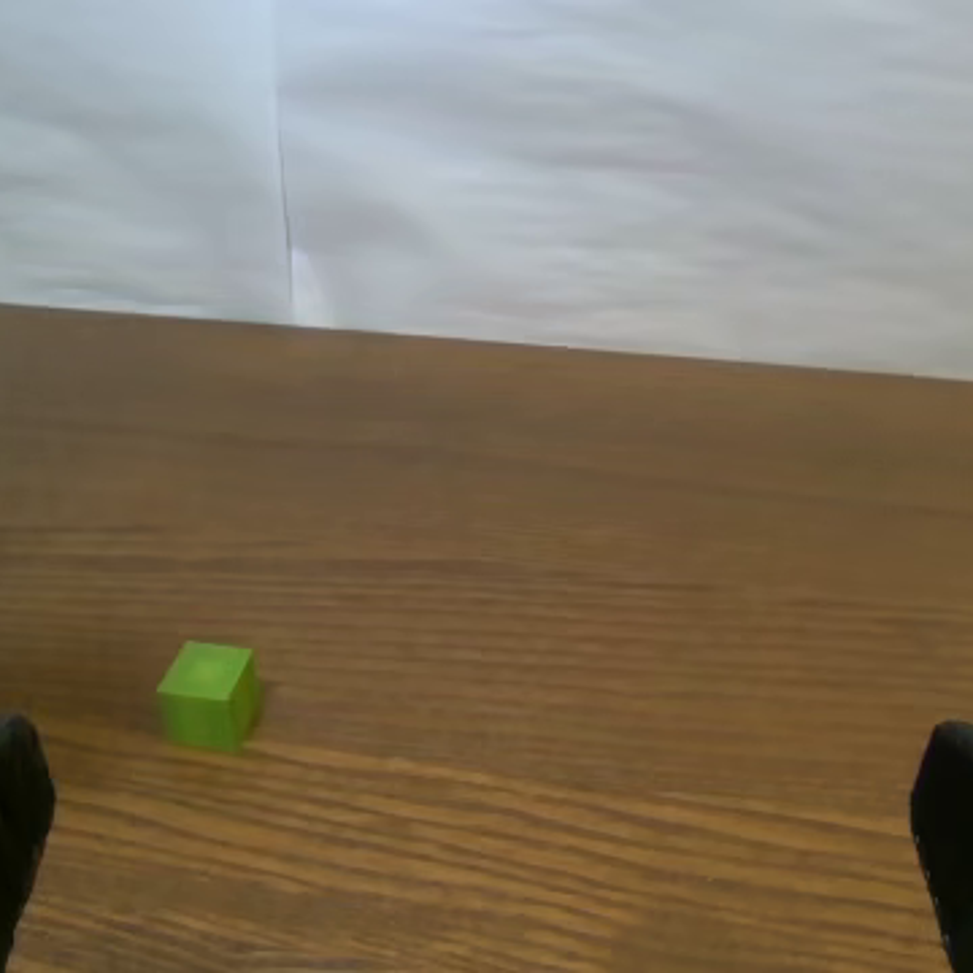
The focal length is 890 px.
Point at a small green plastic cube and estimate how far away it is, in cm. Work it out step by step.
Pixel: (206, 690)
Edge pixels: (157, 689), (257, 702)
Span in the image = sqrt((257 - 157)^2 + (702 - 689)^2) = 101 px
Real span: about 3.5 cm
Depth = focal length * real span / span in the image = 890 * 3.5 / 101 = 30.8 cm
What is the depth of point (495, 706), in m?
0.34
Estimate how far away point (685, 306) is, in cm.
61.1
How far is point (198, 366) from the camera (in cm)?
59.5
